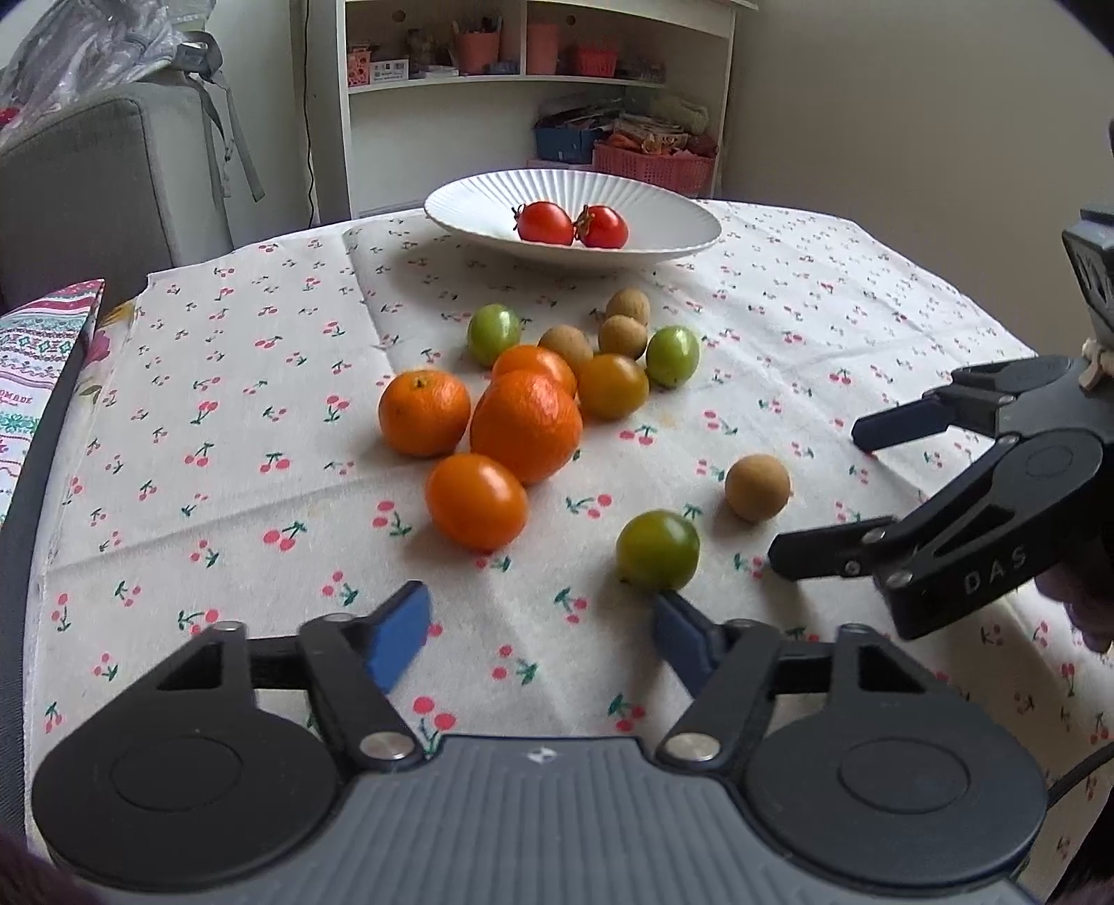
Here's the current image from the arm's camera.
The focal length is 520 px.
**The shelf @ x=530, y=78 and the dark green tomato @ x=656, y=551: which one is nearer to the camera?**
dark green tomato

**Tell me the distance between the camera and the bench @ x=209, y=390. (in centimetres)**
23.8

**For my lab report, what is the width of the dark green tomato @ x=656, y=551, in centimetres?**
2.7

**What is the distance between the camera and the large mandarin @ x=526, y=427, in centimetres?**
17.8

